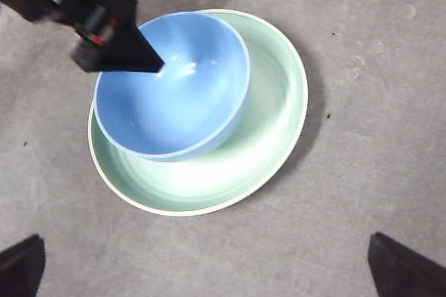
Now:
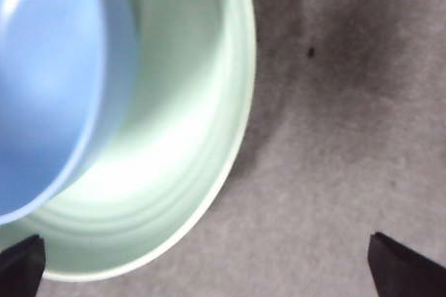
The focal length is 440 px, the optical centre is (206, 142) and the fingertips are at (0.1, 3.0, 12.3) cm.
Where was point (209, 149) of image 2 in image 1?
[271, 157]
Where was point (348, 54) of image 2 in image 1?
[346, 117]
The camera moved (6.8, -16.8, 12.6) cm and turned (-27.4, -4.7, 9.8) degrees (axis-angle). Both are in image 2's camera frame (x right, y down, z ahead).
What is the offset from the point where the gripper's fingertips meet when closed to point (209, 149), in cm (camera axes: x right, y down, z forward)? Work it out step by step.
Match in image 1: (271, 157)
Lens distortion: small
Corrected for the turn = (271, 157) rotated by (27.4, 4.7, -9.8) degrees = (301, -85)
Shift in y = -85 − 149 = -234 px
Pixels from centre = -85 − 142 = -227 px
Depth = (focal length × move down − pixels from centre × move ahead) / shift = (440 × (-16.8) − (-227) × 12.6) / (-234) = (-7392 − (-2860.2)) / (-234) = -4531.8 / (-234) = 19.4 cm
Right of the camera = (x − centre x) × depth / focal length = (209 − 206) × 19.4 / 440 = 0.1 cm
Down from the camera = (y − centre y) × depth / focal length = (149 − 142) × 19.4 / 440 = 0.3 cm
From the fingertips = (right, down, depth) − fingertips = (0.1, 0.3, 19.4) − (0.1, 3.0, 12.3) = (0.0, -2.7, 7.1) cm
Between the fingers? no
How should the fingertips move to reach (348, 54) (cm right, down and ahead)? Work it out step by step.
Match in image 1: (346, 117)
Lens distortion: small
Corrected for the turn = (346, 117) rotated by (27.4, 4.7, -9.8) degrees = (388, -158)
Shift in y = -158 − 54 = -212 px
Pixels from centre = -158 − 142 = -300 px
Depth = (focal length × move down − pixels from centre × move ahead) / shift = (440 × (-16.8) − (-300) × 12.6) / (-212) = (-7392 − (-3780)) / (-212) = -3612 / (-212) = 17.0 cm
Right of the camera = (x − centre x) × depth / focal length = (348 − 206) × 17.0 / 440 = 5.5 cm
Down from the camera = (y − centre y) × depth / focal length = (54 − 142) × 17.0 / 440 = -3.4 cm
From the fingertips = (right, down, depth) − fingertips = (5.5, -3.4, 17.0) − (0.1, 3.0, 12.3) = (5.4, -6.4, 4.7) cm
Between the fingers? no
